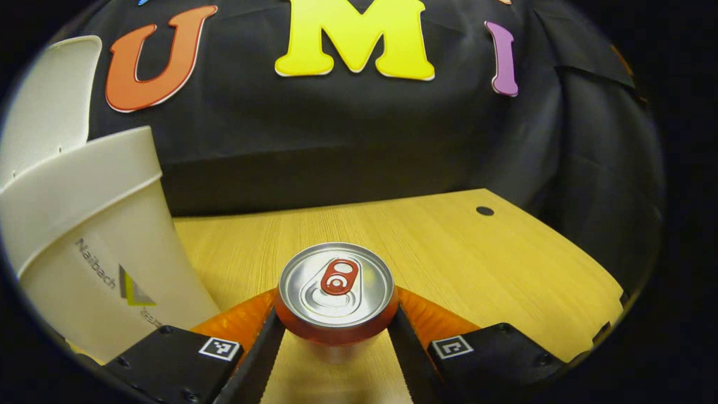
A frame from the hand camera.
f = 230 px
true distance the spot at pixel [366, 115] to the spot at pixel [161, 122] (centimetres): 43.0
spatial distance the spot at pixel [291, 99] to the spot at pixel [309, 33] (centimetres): 16.7
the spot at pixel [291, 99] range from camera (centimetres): 36.9
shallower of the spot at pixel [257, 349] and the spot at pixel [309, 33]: spot at pixel [257, 349]
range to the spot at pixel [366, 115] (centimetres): 42.6
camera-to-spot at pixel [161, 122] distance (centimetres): 29.4
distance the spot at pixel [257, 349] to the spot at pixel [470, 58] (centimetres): 69.2
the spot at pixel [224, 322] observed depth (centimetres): 8.4
